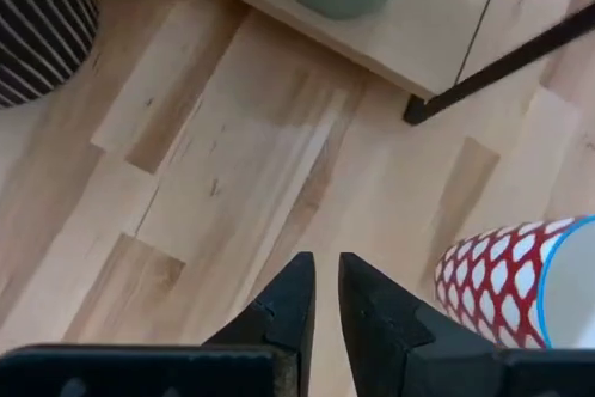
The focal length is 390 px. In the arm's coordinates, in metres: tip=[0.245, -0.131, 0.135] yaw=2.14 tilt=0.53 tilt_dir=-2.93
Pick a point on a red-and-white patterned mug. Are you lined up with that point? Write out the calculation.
Red-and-white patterned mug: at (572, 297)
Where the gripper would land: (266, 264)
Offset right in the picture ~ 0.172 m
Offset up in the picture ~ -0.020 m
Picture right, in the arm's axes = (cos(yaw), sin(yaw)) = (cos(2.14), sin(2.14)) = (-0.539, 0.842)
Picture up, in the arm's axes = (-sin(yaw), cos(yaw)) = (-0.842, -0.539)
Move = offset right * picture right + offset up * picture up = 0.172 * (-0.539, 0.842) + (-0.020) * (-0.842, -0.539) = (-0.076, 0.156) m
Target = tip + move = (0.245, -0.131) + (-0.076, 0.156) = (0.169, 0.025) m
Distance to move = sqrt((-0.076)**2 + 0.156**2) = 0.174 m
Lined up (within 0.02 m)? 0.174 >= 0.02, so no
